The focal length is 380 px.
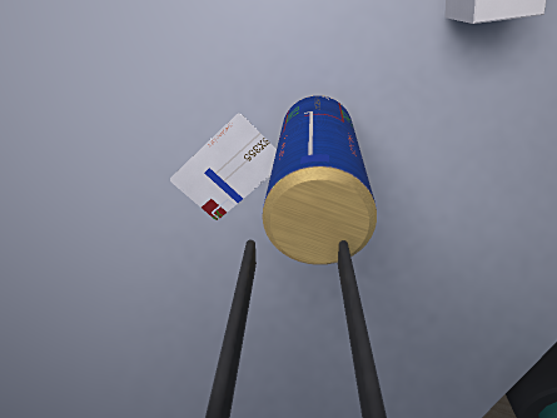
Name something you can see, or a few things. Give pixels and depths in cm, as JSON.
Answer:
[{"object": "can", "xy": [318, 185], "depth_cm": 16.4}, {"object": "card", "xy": [227, 168], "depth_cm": 31.1}]

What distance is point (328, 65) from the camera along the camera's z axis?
26.4cm

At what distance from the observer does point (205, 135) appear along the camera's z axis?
29.9 cm

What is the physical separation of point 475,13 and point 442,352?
0.332m

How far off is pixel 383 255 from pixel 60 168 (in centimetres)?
28.6

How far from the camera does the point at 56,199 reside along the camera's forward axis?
342 mm

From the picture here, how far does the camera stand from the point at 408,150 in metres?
0.291

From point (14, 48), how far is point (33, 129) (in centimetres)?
6.1

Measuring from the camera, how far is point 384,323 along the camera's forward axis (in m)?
0.385

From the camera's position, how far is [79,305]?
16.00 inches

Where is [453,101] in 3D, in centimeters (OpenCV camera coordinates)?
(12.8, -7.8, 26.9)

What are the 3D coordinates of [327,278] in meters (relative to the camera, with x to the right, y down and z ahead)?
(0.047, 0.064, 0.362)

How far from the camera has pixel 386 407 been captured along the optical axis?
0.452 m

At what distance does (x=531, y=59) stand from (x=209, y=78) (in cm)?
22.5

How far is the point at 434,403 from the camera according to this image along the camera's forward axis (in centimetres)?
44.2
